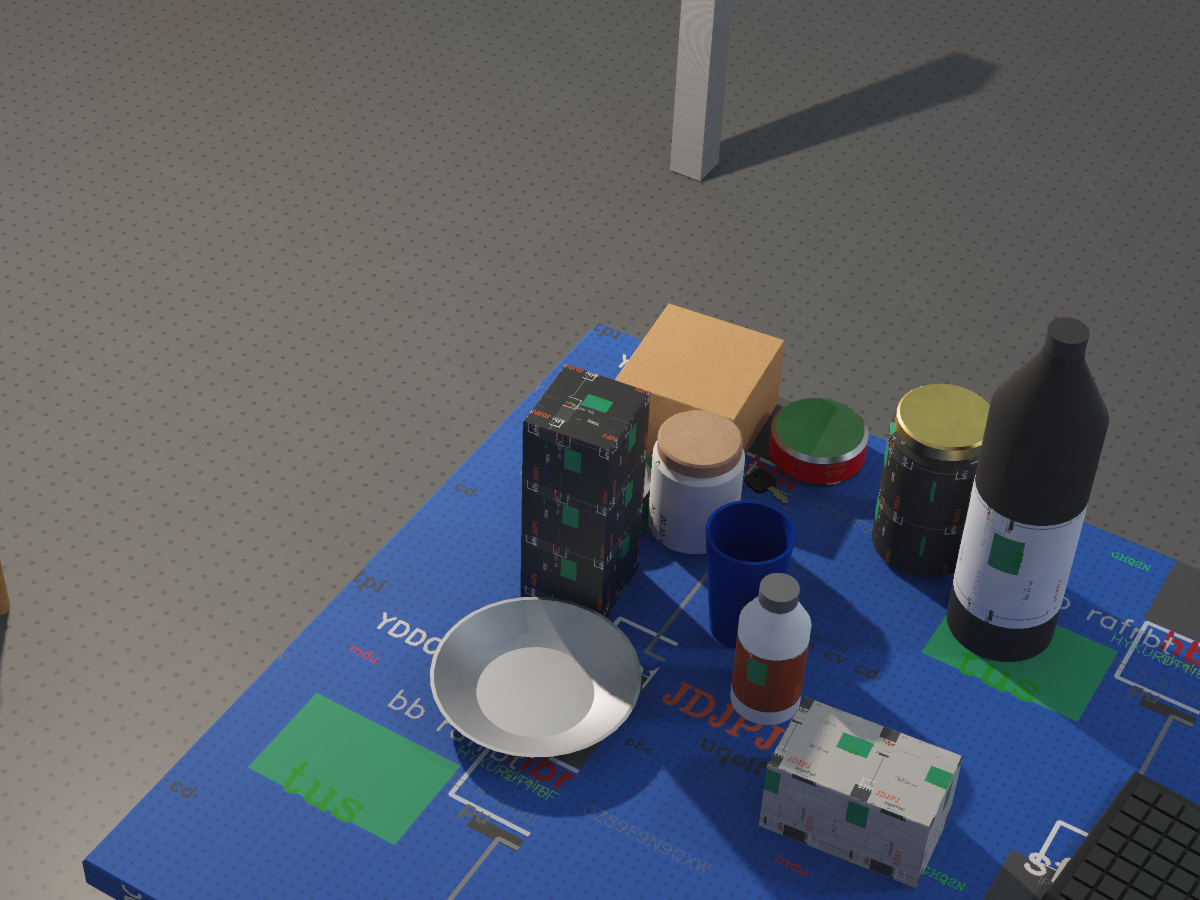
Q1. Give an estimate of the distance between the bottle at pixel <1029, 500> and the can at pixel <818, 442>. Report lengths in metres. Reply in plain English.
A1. As the crow flies, the bottle at pixel <1029, 500> to the can at pixel <818, 442> is 0.29 m.

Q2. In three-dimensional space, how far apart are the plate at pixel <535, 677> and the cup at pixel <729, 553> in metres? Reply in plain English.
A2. The Euclidean distance from the plate at pixel <535, 677> to the cup at pixel <729, 553> measures 0.18 m.

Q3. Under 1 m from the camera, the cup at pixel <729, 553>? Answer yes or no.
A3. No

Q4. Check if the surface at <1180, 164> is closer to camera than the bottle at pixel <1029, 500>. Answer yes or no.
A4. No

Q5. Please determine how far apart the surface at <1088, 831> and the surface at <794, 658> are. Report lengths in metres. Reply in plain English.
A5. The surface at <1088, 831> and the surface at <794, 658> are 0.25 m apart.

